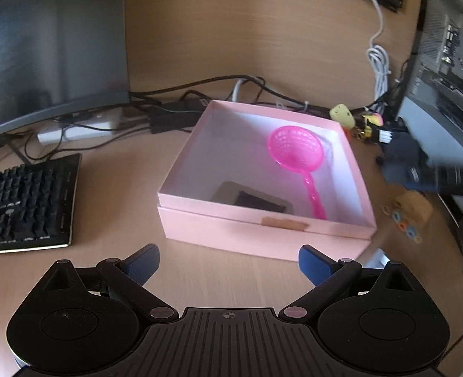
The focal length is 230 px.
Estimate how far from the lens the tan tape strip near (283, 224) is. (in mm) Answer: About 186mm.
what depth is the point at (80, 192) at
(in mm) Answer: About 261mm.
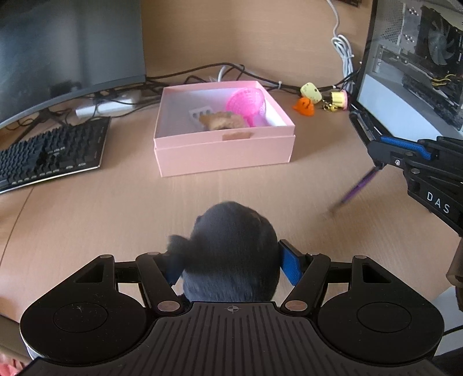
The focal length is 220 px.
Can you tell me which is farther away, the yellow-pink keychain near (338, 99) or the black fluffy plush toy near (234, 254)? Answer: The yellow-pink keychain.
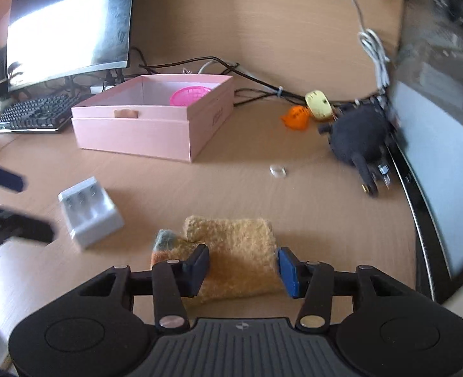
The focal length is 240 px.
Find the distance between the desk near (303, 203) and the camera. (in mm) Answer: About 232mm.
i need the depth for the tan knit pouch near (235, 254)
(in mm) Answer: About 141mm.
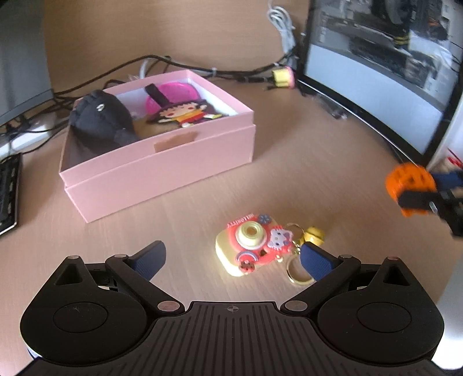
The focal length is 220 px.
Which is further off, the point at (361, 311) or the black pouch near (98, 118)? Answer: The black pouch near (98, 118).
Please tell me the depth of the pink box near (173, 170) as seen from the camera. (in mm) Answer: About 204mm.
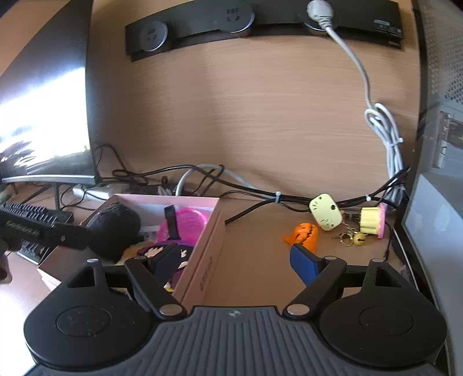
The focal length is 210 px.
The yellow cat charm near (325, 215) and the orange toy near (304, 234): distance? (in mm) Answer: About 58mm.
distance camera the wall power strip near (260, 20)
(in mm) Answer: About 245mm.
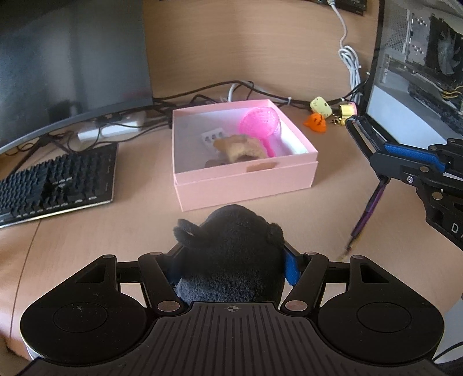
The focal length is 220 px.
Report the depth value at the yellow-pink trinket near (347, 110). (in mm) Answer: About 470mm.
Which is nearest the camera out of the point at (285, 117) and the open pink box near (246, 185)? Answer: The open pink box near (246, 185).
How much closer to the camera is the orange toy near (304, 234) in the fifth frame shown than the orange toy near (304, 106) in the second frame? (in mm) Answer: 169mm.
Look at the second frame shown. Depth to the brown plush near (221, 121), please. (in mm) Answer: About 323mm.
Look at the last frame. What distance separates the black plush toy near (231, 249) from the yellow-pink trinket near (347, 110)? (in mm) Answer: About 524mm.
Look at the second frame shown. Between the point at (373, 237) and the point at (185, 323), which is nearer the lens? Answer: The point at (185, 323).
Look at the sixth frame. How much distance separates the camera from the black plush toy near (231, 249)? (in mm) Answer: About 110mm.
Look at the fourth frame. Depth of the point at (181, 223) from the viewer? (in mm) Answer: About 195mm.
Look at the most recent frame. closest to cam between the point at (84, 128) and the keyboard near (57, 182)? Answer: The keyboard near (57, 182).
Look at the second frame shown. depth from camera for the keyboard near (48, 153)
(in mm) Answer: About 300mm.
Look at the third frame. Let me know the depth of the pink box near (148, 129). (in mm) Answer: About 268mm.
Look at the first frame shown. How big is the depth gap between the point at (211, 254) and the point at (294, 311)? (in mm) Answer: About 156mm.
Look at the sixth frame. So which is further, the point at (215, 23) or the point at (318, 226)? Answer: The point at (215, 23).
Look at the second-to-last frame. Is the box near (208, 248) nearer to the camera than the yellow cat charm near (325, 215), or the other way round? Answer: The box.
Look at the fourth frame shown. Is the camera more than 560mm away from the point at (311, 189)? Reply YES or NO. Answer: NO.
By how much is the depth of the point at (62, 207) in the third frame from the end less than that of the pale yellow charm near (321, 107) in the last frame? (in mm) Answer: 281mm.
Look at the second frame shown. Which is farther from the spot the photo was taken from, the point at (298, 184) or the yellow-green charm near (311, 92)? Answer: The yellow-green charm near (311, 92).
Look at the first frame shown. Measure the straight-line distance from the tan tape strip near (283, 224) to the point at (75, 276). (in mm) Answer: About 158mm.
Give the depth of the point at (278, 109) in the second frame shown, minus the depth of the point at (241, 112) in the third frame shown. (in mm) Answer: -91mm.
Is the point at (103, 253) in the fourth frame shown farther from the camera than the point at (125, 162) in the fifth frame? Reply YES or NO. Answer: NO.
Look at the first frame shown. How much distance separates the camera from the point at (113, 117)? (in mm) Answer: About 355mm.
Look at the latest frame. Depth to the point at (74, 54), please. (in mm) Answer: About 261mm.
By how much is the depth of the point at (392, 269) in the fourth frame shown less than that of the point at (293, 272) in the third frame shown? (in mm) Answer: 30mm.
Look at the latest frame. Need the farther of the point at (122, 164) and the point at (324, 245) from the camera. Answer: The point at (122, 164).
